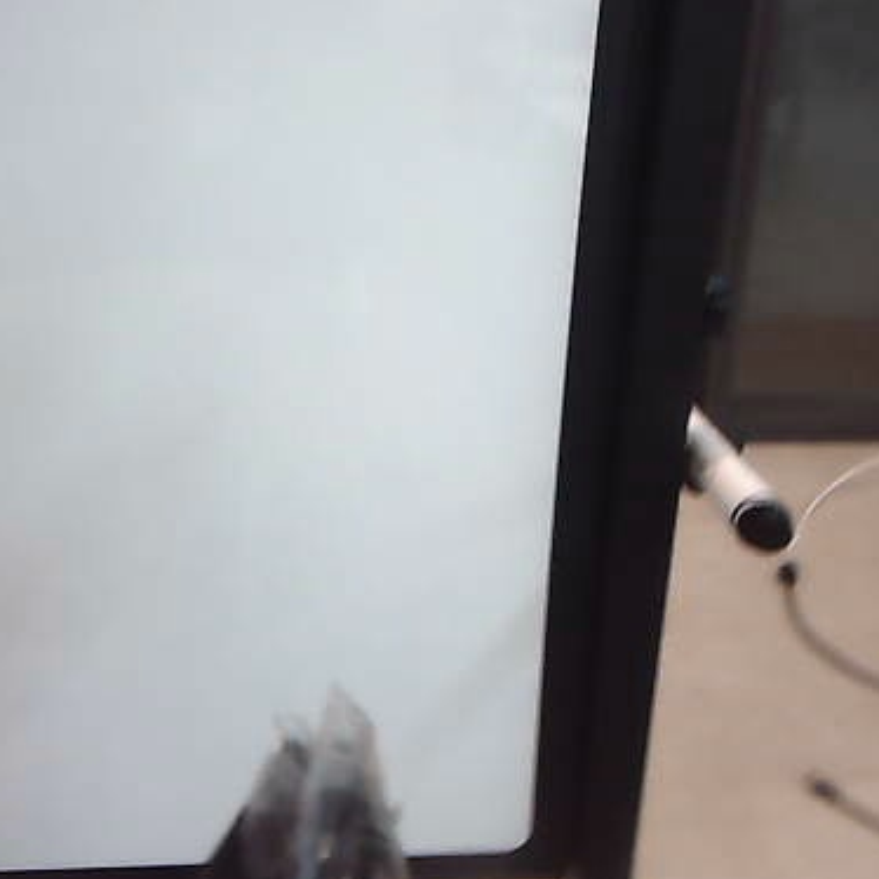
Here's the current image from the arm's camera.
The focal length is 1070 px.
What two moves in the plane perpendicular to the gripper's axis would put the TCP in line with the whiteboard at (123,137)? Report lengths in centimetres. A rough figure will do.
left: 7 centimetres; down: 2 centimetres
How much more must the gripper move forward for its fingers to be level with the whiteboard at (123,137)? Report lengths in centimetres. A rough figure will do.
21 centimetres
